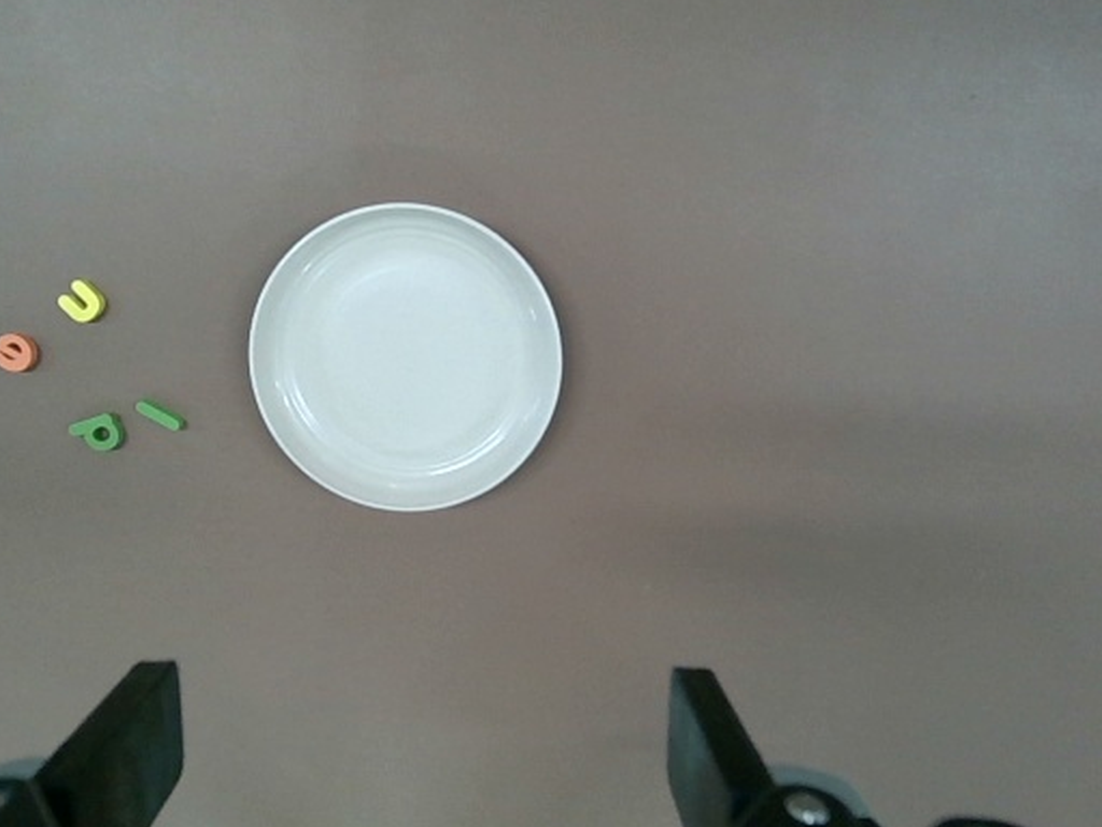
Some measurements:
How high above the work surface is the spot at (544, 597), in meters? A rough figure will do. It's 0.00m up.
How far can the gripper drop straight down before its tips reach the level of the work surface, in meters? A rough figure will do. The tips are 0.39m up.
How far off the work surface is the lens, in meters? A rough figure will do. It's 0.54m up.
